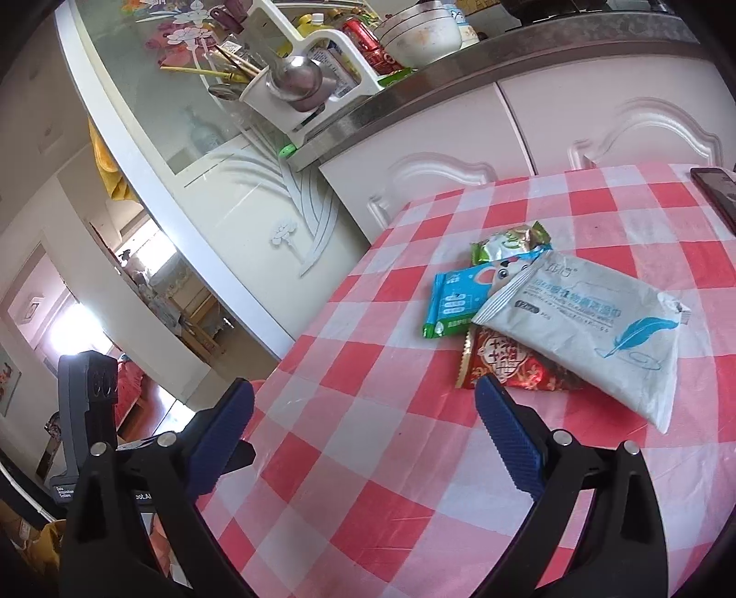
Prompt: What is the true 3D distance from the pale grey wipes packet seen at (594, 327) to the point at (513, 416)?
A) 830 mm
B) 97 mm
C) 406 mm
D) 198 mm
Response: B

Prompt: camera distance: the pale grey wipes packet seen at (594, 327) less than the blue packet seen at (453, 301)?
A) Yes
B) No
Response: A

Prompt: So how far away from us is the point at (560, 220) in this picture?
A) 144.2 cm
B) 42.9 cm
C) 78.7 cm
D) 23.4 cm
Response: D

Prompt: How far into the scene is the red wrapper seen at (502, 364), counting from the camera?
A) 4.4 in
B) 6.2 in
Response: B

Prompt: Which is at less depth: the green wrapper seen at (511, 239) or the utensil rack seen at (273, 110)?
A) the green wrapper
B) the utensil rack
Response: A

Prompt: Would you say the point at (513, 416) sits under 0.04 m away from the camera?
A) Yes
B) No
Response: B

